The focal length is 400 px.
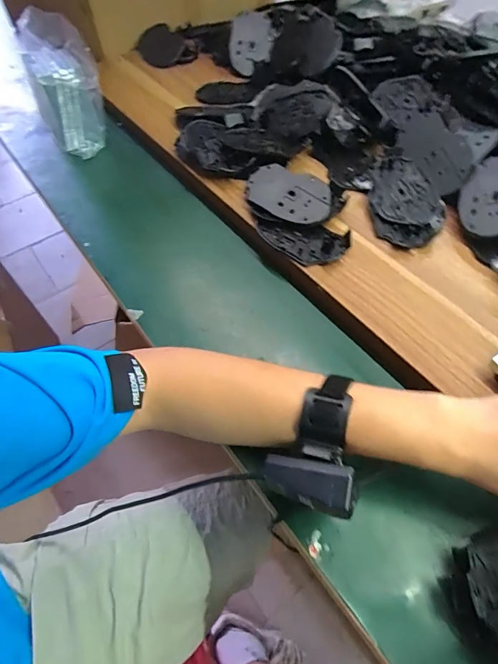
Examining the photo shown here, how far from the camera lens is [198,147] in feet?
1.812

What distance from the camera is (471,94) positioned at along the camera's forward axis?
0.604m

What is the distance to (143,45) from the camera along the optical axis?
751 millimetres

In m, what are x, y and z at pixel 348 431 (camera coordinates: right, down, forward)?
(0.074, 0.074, 0.301)

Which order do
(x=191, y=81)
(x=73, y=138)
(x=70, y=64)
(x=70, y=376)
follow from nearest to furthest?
(x=70, y=376)
(x=70, y=64)
(x=73, y=138)
(x=191, y=81)

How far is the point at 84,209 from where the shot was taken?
0.554 m

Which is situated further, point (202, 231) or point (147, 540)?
point (202, 231)

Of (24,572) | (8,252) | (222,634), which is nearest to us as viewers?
(24,572)

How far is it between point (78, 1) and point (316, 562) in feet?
2.747

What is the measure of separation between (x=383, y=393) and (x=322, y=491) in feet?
0.284

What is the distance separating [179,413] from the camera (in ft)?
1.108

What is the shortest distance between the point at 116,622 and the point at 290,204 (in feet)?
1.615

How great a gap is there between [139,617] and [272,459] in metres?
0.264

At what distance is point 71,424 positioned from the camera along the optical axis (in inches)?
11.08

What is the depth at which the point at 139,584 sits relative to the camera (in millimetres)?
432

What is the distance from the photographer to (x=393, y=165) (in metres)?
0.520

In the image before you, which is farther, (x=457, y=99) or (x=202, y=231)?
(x=457, y=99)

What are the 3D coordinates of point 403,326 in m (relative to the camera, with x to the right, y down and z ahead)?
(0.158, -0.005, 0.414)

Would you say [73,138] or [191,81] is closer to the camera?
[73,138]

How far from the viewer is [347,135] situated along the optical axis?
0.563 meters

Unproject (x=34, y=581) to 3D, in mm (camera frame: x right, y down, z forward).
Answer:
(-227, 264, 428)

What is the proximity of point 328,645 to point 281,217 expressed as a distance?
2.970 ft

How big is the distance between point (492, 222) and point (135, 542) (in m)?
0.536
